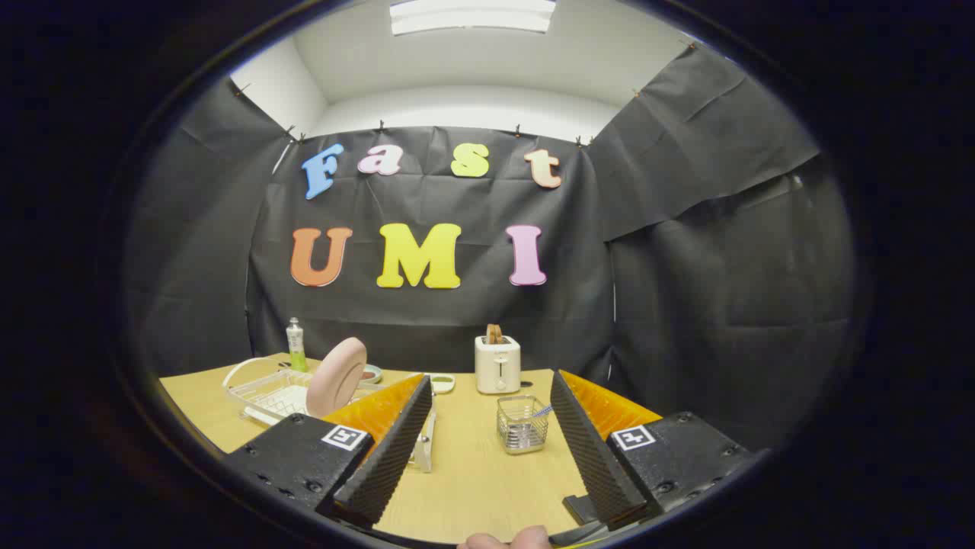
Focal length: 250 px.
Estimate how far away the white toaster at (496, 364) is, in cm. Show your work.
Real span: about 12.6 cm
Opposite edges: (474, 364), (520, 364)
Apparent span = 520 - 474 = 46 px
Distance = focal length * real span / apparent span = 250 * 12.6 / 46 = 68.5 cm
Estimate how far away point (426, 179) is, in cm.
103.5
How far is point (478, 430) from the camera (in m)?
0.394
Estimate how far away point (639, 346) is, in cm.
84.4
